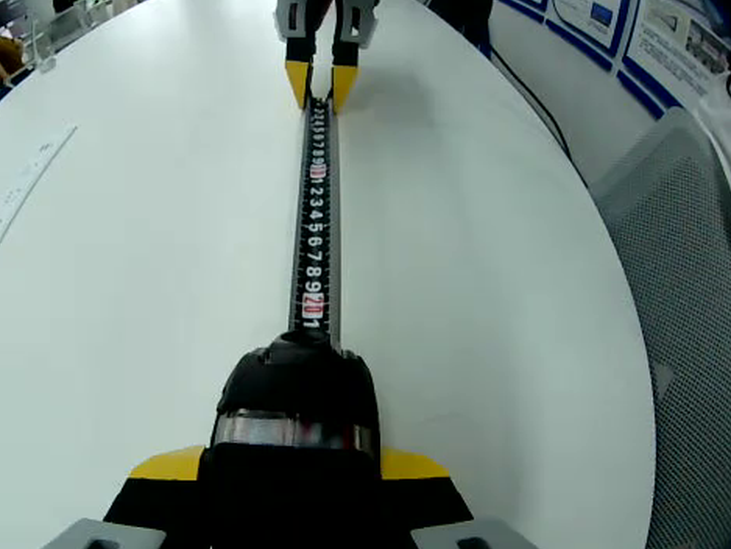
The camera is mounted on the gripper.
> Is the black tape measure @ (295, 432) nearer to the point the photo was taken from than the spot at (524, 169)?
yes
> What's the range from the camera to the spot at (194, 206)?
203 mm
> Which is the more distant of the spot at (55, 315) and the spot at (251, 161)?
the spot at (251, 161)
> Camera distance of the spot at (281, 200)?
213 mm
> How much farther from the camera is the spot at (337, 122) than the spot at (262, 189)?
53 mm
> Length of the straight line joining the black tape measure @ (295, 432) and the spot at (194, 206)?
191 mm
